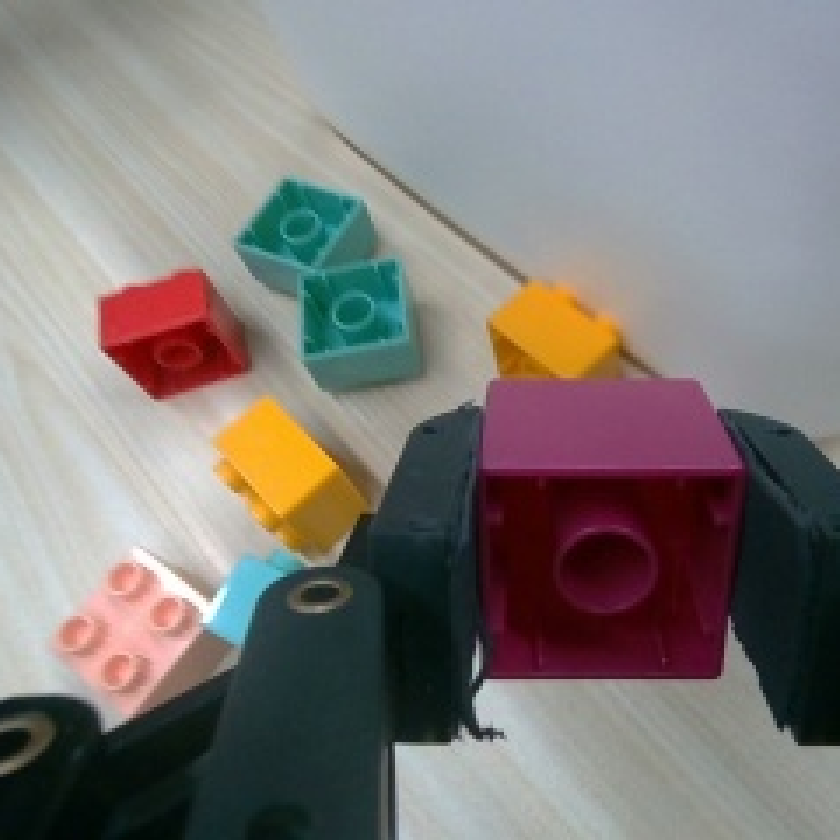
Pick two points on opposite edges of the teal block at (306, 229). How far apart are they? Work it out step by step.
Actual size ~ 4.1 cm
Opposite edges: (244, 259), (361, 203)
Size in pixels = sqrt((361 - 244)**2 + (259 - 203)**2) = 130 px
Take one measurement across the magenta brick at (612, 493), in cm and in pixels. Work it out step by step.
Actual size ~ 4.0 cm
Opposite edges: (612, 383), (612, 673)
Size in pixels = 673 - 383 = 290 px
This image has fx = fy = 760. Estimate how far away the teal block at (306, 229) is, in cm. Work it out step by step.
Depth = focal length * actual size / size in pixels = 760 * 4.1 / 130 = 24.0 cm
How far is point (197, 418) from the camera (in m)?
0.237
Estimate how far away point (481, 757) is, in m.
0.185
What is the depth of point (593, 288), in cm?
20.6
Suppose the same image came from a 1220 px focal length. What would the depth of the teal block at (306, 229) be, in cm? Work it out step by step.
Depth = focal length * actual size / size in pixels = 1220 * 4.1 / 130 = 38.5 cm
